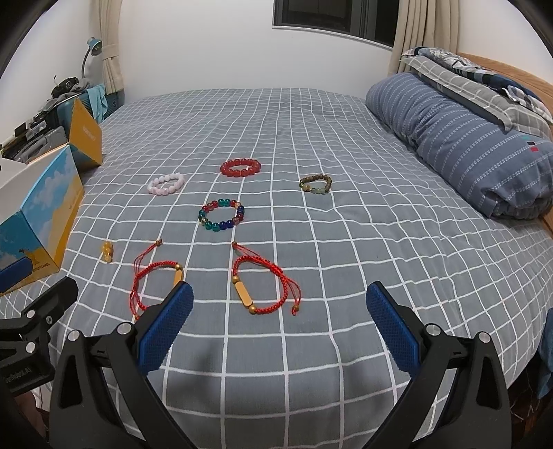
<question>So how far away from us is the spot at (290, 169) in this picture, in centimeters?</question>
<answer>40.2 centimeters.</answer>
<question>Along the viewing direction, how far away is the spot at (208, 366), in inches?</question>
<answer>5.4 inches.</answer>
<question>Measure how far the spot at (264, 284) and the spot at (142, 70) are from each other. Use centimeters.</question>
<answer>143.8 centimeters.</answer>
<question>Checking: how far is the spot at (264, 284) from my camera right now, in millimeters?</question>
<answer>208 millimeters.</answer>
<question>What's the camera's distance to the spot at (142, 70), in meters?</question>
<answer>0.823 meters.</answer>
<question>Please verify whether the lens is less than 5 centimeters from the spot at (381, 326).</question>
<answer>No.</answer>
